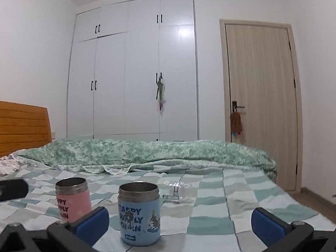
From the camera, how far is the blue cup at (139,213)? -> 374mm
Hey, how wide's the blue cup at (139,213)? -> 79mm
